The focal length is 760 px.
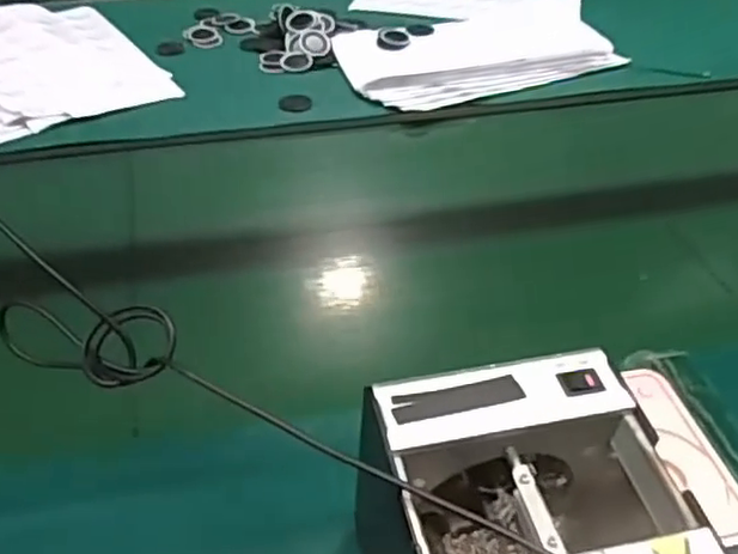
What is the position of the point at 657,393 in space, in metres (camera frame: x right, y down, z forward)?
(0.189, 0.076, 0.508)

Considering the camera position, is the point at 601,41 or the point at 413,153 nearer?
the point at 413,153

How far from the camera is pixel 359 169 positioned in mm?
856

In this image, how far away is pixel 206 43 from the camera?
3.245 ft

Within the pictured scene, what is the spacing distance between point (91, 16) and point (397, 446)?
93.2 centimetres

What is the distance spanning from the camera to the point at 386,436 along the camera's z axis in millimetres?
350

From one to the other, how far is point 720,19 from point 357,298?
713 mm

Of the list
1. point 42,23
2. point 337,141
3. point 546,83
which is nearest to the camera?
point 337,141

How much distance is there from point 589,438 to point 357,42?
69.5cm

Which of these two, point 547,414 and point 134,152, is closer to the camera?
point 547,414

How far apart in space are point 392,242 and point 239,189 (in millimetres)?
202

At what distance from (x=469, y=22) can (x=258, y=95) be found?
0.327 meters

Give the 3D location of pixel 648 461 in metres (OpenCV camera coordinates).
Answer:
(0.128, 0.084, 0.355)

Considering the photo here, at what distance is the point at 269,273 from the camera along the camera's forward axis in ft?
2.442

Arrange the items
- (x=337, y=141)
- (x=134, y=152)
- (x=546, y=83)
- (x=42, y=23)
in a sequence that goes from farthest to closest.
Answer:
(x=42, y=23) → (x=546, y=83) → (x=337, y=141) → (x=134, y=152)

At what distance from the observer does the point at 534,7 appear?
3.522ft

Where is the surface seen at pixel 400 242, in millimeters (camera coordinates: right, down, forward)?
(37, -42, 912)

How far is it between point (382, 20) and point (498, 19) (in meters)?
0.159

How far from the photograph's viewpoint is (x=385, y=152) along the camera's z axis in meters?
0.860

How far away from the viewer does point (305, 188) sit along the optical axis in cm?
83.9

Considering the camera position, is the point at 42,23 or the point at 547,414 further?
the point at 42,23

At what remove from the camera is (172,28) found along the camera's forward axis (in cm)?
103.2

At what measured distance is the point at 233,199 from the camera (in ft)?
2.617
